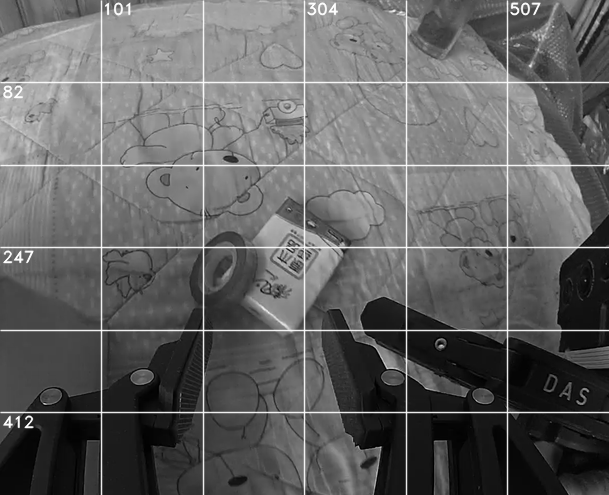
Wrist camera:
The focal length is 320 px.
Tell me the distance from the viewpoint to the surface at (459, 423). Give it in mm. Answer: 65
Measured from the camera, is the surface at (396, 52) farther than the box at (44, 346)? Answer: Yes
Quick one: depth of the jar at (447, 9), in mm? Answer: 334
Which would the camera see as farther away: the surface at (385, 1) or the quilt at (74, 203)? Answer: surface at (385, 1)
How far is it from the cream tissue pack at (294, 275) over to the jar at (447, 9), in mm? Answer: 454
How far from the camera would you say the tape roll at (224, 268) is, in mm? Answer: 181
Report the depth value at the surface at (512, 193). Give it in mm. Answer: 322
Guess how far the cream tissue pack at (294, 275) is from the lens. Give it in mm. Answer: 187
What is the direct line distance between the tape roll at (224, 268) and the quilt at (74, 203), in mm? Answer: 129
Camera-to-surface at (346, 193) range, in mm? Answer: 250
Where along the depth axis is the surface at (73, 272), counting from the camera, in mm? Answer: 171
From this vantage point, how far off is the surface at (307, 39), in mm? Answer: 326
